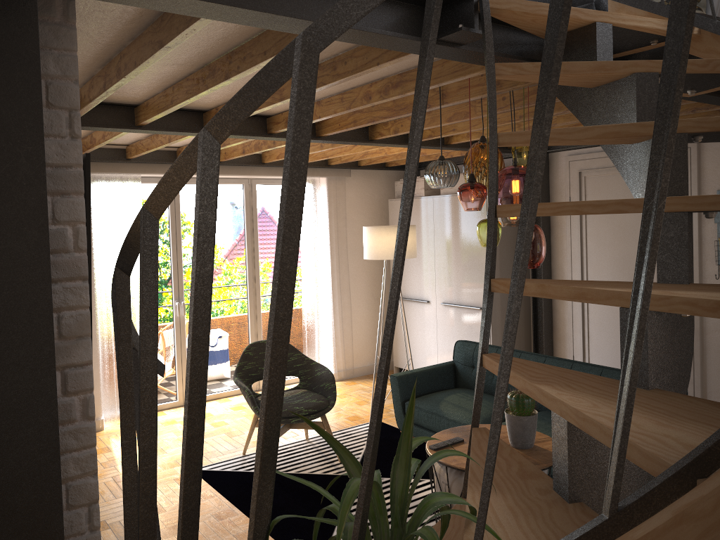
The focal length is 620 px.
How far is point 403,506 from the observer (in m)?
1.21

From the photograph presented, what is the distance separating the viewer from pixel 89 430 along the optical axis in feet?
5.20

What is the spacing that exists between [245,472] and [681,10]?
166 inches

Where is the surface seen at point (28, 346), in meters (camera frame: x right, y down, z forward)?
(-0.75, 0.23, 1.40)

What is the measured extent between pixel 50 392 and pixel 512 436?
2.30m

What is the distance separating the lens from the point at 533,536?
126 centimetres

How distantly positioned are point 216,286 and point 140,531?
16.5 ft

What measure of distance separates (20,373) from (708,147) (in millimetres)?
4895

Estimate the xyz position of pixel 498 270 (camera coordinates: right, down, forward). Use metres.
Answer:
(1.31, 0.25, 5.92)

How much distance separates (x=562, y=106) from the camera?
3.81m

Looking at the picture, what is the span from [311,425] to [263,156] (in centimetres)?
530

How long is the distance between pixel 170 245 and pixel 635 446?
18.0ft

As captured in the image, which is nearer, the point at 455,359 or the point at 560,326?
the point at 455,359

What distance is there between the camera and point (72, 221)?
1558 millimetres

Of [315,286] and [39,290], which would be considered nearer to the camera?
[39,290]

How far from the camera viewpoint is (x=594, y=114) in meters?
2.23

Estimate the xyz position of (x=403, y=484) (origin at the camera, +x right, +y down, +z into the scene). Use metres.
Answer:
(0.08, 0.46, 1.20)

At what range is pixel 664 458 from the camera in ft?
3.46

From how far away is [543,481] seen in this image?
4.98 ft

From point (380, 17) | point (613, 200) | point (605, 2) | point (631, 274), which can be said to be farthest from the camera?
point (631, 274)

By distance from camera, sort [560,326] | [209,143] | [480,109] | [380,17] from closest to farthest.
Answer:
[209,143] → [380,17] → [480,109] → [560,326]

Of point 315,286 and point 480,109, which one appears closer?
point 480,109

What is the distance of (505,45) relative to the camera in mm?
2396
